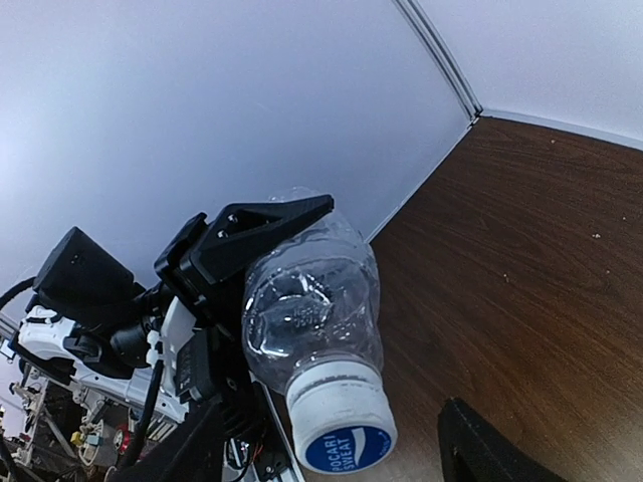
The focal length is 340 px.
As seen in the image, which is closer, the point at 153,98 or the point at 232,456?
the point at 153,98

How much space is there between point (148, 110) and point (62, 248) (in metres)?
0.384

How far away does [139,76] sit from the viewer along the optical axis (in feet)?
1.454

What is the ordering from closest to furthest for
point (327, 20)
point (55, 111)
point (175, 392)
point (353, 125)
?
point (175, 392) → point (55, 111) → point (327, 20) → point (353, 125)

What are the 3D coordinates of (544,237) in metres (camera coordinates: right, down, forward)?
(0.301, -0.002, 0.407)

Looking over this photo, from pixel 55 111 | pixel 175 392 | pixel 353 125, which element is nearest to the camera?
pixel 175 392

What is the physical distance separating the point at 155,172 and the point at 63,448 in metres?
3.484

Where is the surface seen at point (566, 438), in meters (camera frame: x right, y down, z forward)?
(0.247, 0.206, 0.248)

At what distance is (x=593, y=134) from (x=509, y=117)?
0.193 meters

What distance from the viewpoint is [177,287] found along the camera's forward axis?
7.08 inches

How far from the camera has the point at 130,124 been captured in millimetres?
466

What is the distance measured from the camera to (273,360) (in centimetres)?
12.1

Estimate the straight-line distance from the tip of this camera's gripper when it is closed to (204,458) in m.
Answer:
0.039

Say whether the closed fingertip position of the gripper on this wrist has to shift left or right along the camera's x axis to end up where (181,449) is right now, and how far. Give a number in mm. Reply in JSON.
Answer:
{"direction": "left", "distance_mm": 36}

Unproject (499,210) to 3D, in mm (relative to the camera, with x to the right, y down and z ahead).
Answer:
(272, -45, 487)

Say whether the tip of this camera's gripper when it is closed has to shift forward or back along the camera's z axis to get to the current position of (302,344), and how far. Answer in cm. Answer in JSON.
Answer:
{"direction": "forward", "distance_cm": 2.8}

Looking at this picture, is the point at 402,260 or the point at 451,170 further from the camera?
the point at 451,170

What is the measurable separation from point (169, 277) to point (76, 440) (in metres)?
2.038

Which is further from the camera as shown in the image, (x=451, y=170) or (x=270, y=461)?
(x=451, y=170)

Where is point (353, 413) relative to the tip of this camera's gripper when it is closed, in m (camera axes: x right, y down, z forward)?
(0.006, -0.008, -0.008)

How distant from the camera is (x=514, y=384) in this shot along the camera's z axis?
32.6cm

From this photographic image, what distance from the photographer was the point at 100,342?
226 mm

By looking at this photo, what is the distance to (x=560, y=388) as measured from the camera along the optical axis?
0.939 ft

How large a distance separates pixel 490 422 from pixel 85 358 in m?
0.421

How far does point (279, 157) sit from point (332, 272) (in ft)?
1.583

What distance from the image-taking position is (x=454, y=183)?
1.941 feet

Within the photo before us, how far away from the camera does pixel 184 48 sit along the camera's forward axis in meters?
0.454
